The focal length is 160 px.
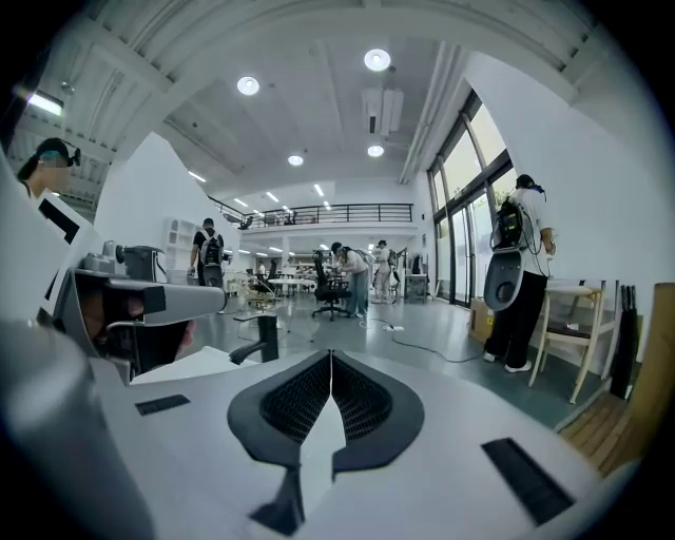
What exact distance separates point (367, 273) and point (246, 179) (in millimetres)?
6751

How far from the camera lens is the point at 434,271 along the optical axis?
445.0 centimetres

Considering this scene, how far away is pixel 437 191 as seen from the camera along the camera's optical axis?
4.236 metres

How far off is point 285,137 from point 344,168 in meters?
2.430

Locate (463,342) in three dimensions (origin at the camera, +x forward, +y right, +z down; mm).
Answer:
(1433, 1454, 794)

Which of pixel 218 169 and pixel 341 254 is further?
pixel 218 169

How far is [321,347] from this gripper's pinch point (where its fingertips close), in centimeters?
159.6

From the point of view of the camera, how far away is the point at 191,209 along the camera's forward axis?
296.0 centimetres

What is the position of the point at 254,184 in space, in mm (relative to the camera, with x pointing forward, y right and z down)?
(5902, -3409, -3753)

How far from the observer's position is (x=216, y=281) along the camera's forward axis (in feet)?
7.814

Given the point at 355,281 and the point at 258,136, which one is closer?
the point at 355,281

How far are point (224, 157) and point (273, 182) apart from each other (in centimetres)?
239.1

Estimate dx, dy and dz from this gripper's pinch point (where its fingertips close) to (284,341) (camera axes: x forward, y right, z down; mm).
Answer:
(1513, -542, 701)

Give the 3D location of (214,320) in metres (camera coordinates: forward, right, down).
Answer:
(2.113, -1.886, 0.756)

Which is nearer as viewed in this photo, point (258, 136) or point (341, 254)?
point (341, 254)

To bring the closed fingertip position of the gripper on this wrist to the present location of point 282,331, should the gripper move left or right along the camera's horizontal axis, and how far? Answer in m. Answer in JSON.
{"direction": "left", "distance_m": 0.655}

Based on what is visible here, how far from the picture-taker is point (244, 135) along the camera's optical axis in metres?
4.051

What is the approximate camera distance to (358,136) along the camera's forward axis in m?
4.192

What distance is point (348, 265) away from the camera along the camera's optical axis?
2532 millimetres

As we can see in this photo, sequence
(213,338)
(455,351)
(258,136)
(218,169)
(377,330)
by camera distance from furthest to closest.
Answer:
(218,169) > (258,136) > (377,330) > (213,338) > (455,351)

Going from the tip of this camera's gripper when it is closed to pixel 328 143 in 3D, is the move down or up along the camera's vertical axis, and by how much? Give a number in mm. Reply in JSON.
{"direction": "up", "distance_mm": 4469}

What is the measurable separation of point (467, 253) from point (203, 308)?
4.257 m

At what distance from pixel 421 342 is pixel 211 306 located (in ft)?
6.401

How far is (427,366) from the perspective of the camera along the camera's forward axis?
3.629 ft

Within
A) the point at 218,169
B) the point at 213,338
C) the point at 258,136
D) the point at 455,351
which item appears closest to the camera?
the point at 455,351

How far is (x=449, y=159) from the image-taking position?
3235 mm

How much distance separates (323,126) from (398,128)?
2.257 m
